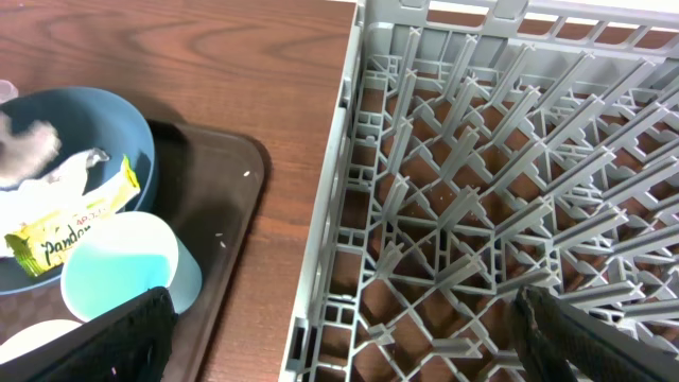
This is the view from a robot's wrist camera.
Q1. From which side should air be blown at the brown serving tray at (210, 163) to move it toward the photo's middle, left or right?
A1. left

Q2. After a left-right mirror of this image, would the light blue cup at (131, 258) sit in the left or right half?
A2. right

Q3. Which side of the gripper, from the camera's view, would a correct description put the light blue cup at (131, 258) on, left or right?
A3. left

